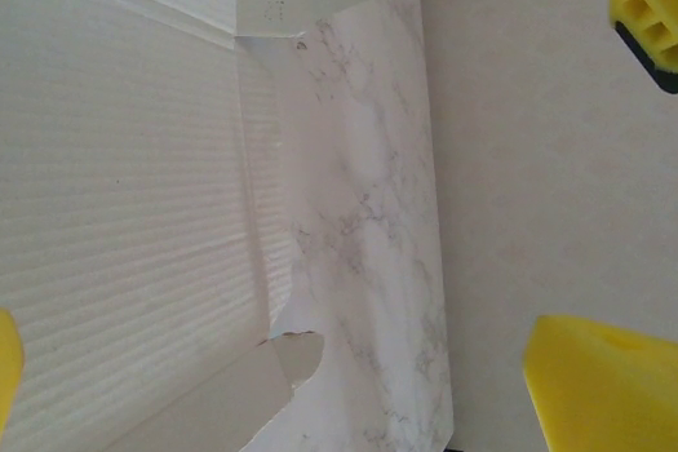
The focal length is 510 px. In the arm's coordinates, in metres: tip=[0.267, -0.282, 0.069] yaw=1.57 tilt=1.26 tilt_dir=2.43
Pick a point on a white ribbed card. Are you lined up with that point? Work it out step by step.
White ribbed card: pixel (49, 171)
Where the gripper would land if lowered vertically: (50, 333)
Error right in the picture ≈ -0.006 m
Error up in the picture ≈ 0.039 m
Picture right, in the arm's axes = (cos(yaw), sin(yaw)) = (cos(1.57), sin(1.57)) = (0.001, 1.000)
Picture up, in the arm's axes = (-sin(yaw), cos(yaw)) = (-1.000, 0.001)
Move = error right * picture right + error up * picture up = -0.006 * (0.001, 1.000) + 0.039 * (-1.000, 0.001) = (-0.039, -0.006) m
Target = tip + move = (0.267, -0.282) + (-0.039, -0.006) = (0.228, -0.288) m
Length of the move = sqrt((-0.039)^2 + (-0.006)^2) = 0.039 m
Lined up (within 0.02 m)? 0.039 >= 0.02, so no
